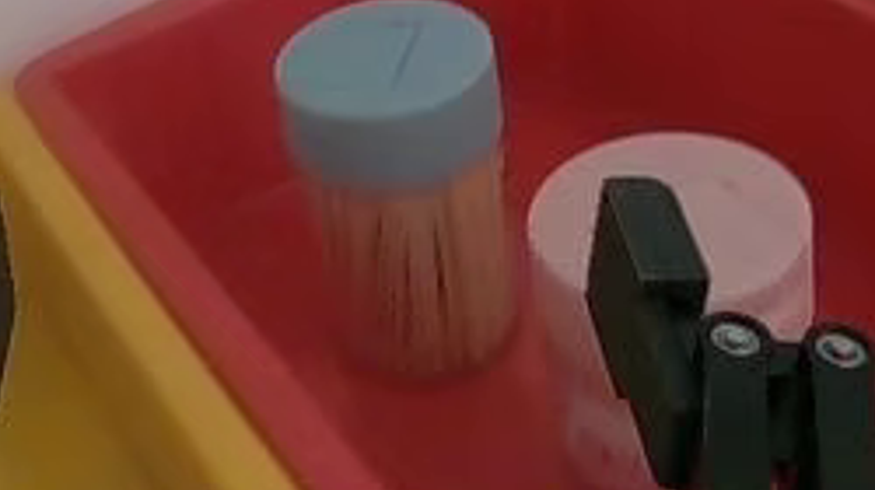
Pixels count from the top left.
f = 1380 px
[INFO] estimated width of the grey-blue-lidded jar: 4.3 centimetres.
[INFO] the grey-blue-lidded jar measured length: 9.2 centimetres.
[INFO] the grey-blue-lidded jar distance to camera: 30.4 centimetres.
